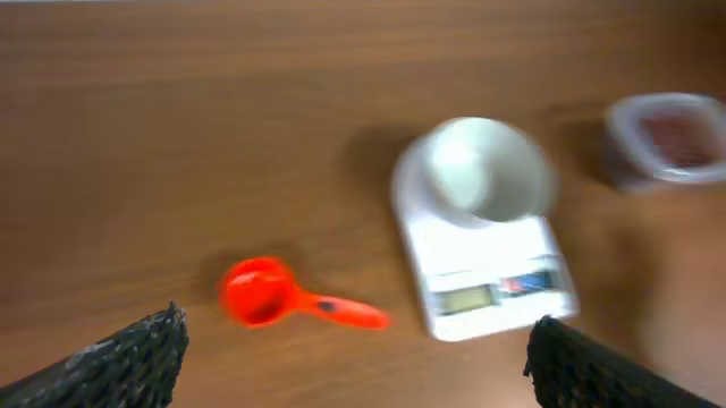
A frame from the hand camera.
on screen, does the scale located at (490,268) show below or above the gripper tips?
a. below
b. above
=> b
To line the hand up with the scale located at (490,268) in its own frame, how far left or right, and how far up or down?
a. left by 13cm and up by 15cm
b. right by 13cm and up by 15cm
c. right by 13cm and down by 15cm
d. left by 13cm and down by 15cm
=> c
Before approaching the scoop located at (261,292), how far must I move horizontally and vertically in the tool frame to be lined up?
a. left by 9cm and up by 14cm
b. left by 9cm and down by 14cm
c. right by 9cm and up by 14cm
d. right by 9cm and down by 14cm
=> b
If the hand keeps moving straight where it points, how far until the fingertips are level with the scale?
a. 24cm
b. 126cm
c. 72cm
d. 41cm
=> a
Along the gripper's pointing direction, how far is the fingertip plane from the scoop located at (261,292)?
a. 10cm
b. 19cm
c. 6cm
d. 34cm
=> b
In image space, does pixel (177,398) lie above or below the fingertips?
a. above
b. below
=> b
